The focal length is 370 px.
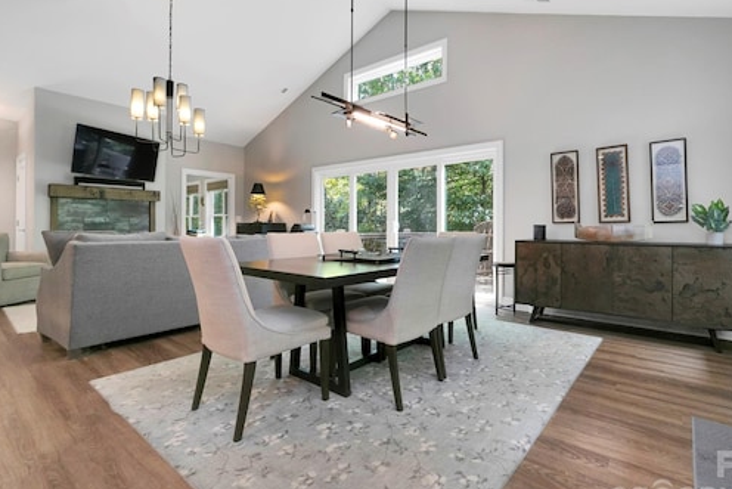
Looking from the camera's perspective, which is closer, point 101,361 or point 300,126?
point 101,361

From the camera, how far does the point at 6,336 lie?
3671 mm

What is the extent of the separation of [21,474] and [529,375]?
8.43 ft

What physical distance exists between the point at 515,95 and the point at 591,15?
3.41 ft

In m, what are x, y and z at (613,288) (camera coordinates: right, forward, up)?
(2.22, 3.19, -0.39)

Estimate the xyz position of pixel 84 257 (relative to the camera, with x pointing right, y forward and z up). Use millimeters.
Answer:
(-2030, 2923, -82)

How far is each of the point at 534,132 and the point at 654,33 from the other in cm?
137

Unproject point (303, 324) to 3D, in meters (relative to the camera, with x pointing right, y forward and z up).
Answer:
(-0.32, 2.03, -0.41)

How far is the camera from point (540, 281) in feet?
11.9

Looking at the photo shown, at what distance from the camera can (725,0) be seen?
2582 mm

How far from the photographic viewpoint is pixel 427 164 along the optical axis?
17.0 ft

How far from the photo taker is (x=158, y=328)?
11.3 feet

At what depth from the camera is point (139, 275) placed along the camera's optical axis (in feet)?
10.6

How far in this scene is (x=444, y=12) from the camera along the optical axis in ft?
15.5

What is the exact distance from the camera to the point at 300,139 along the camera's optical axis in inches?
273

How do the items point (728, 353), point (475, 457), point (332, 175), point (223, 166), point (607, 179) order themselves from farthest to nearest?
point (223, 166) > point (332, 175) > point (607, 179) > point (728, 353) > point (475, 457)

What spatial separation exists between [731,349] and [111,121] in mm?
8270

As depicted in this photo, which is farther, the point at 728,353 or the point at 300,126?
the point at 300,126

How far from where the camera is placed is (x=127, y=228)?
6493 millimetres

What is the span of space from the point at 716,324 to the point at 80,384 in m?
4.53

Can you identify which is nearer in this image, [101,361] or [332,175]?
[101,361]

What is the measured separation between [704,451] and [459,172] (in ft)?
12.5

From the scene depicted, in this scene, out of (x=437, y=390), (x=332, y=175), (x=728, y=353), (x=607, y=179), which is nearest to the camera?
(x=437, y=390)
